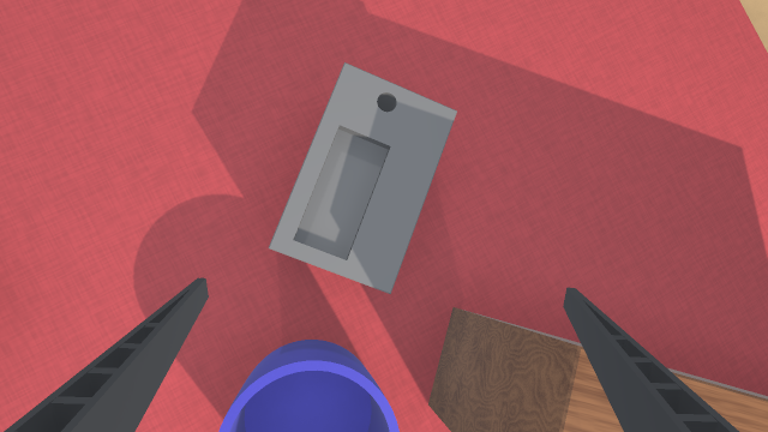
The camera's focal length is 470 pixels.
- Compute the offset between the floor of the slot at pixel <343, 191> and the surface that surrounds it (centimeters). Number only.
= 0.7
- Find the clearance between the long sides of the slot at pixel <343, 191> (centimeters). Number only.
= 2.6
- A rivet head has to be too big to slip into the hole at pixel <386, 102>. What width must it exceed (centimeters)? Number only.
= 1.0
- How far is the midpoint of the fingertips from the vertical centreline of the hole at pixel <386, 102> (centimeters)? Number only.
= 8.6
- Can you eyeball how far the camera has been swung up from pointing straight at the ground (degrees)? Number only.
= 11
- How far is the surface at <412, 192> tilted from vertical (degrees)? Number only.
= 90
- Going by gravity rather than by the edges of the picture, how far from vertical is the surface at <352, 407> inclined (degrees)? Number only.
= 90
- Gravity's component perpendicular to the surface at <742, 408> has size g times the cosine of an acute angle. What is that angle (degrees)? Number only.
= 0
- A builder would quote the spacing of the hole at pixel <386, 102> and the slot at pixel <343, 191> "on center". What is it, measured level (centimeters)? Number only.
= 4.9
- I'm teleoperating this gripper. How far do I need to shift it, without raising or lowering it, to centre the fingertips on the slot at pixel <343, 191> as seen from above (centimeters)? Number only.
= 4.2
